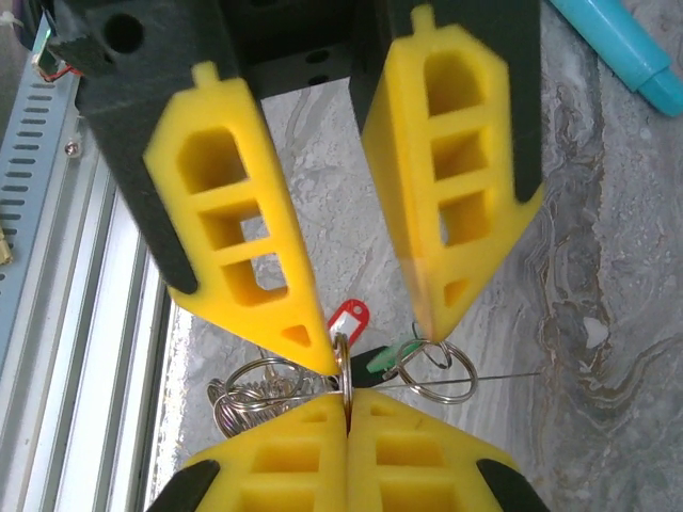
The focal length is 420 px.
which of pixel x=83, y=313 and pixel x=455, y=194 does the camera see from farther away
pixel x=83, y=313

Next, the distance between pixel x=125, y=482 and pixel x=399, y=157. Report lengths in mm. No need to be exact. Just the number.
267

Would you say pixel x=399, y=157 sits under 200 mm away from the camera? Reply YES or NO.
YES

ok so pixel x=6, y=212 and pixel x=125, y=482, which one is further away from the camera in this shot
pixel x=6, y=212

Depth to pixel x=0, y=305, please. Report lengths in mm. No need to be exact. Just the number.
271

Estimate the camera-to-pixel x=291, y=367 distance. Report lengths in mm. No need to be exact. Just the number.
263

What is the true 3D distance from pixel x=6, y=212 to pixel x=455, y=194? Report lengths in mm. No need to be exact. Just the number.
333

